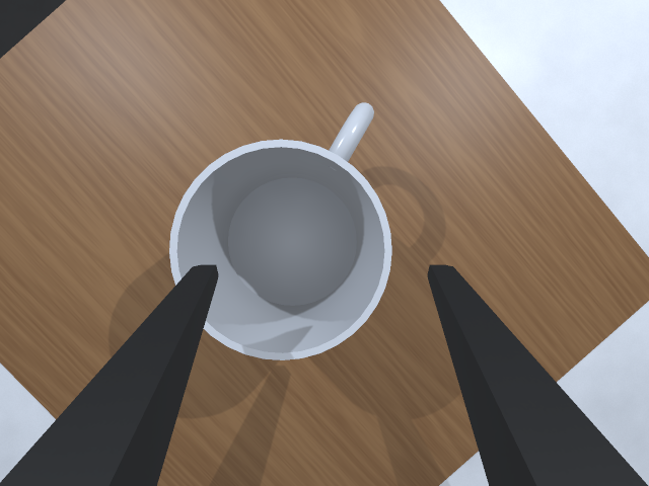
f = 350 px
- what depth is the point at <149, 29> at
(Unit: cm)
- approximately 22.1 cm
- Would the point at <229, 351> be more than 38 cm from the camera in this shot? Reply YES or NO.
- NO
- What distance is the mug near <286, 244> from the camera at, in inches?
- approximately 8.9 in
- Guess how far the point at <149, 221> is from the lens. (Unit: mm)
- approximately 227 mm
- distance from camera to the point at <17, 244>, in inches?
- approximately 8.8 in
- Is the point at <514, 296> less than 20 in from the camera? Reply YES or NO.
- YES
